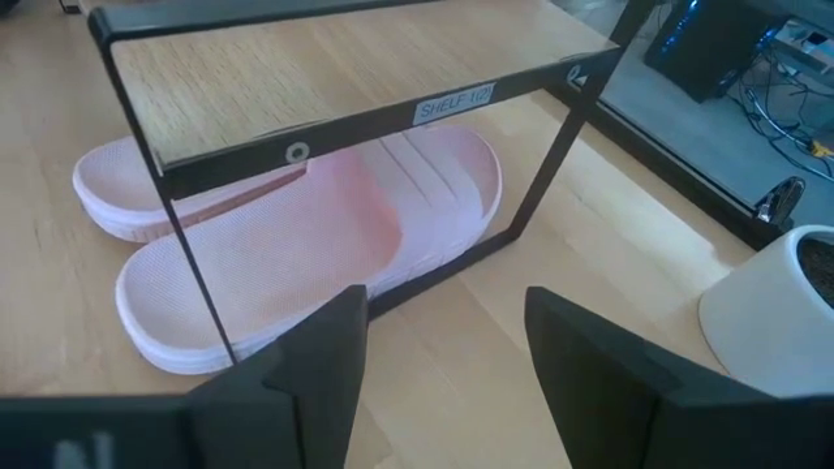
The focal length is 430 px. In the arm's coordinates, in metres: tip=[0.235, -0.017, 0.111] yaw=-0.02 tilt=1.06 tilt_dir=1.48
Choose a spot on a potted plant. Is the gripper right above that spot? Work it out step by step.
Potted plant: pixel (783, 312)
Going straight down, the gripper lands at: (401, 440)
Offset right in the image: about 0.207 m
Offset up in the image: about 0.062 m
Image right, in the arm's axes = (cos(yaw), sin(yaw)) = (cos(-0.02), sin(-0.02)) = (1.000, -0.020)
Image up, in the arm's axes = (-sin(yaw), cos(yaw)) = (0.020, 1.000)
Move = offset right * image right + offset up * image up = 0.207 * (1.000, -0.020) + 0.062 * (0.020, 1.000) = (0.208, 0.058) m
Target = tip + move = (0.235, -0.017) + (0.208, 0.058) = (0.443, 0.041) m
Length of the move = sqrt(0.208^2 + 0.058^2) = 0.216 m
Lined up (within 0.02 m)? 0.216 >= 0.02, so no
